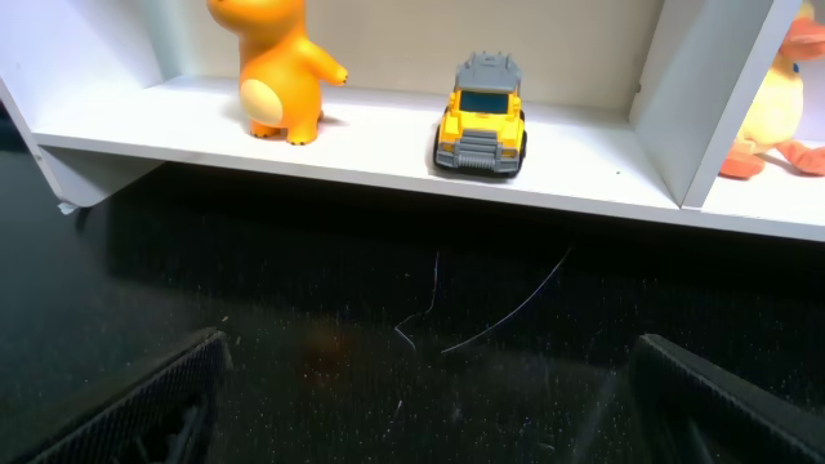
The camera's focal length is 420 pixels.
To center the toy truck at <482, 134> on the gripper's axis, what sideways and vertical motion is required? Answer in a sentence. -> Shift 1.5 inches to the right and 0.5 inches up.
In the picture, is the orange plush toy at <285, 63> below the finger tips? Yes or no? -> No.
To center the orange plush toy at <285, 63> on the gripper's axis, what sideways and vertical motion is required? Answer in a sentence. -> Shift 4.1 inches to the left and 1.9 inches up.
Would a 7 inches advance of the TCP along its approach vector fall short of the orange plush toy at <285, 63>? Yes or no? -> Yes.
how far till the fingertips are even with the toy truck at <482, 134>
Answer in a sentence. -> That'd be 7.7 inches.
